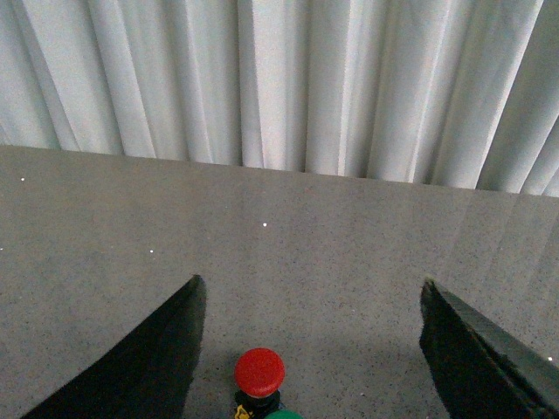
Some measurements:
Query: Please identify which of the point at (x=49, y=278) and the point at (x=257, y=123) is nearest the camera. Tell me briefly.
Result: the point at (x=49, y=278)
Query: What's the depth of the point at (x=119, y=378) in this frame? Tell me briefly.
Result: Around 63 millimetres.
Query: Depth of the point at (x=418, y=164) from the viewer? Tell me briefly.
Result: 686 millimetres from the camera.
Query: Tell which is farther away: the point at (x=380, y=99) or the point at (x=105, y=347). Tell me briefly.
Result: The point at (x=380, y=99), I'd say.
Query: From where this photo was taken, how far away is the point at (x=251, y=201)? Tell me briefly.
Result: About 626 millimetres from the camera.
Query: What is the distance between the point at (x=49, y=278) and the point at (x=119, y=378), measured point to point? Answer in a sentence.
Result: They're about 474 millimetres apart.
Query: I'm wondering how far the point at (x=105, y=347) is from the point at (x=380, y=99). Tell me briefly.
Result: roughly 569 millimetres
